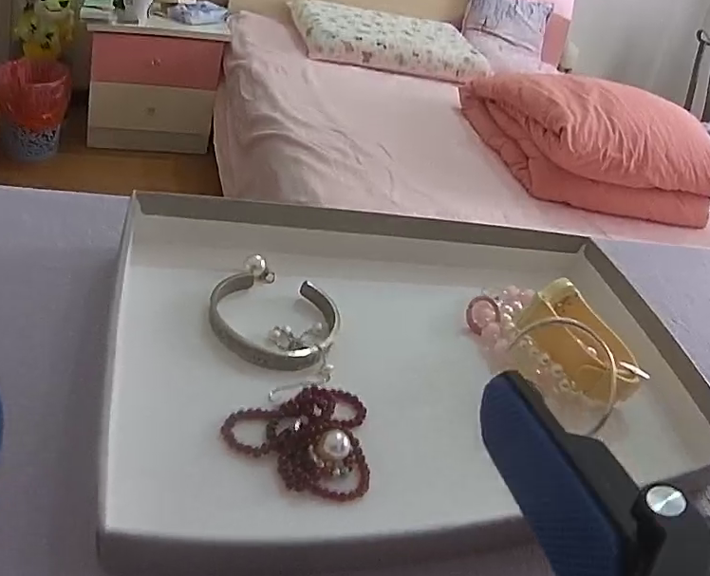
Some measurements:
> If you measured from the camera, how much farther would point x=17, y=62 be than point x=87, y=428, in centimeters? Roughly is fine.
136
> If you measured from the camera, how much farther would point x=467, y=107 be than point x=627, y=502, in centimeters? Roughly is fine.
154
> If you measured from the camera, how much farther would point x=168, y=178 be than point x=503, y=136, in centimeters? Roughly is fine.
27
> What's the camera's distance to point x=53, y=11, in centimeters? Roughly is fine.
156
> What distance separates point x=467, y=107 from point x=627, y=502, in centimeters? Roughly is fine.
166
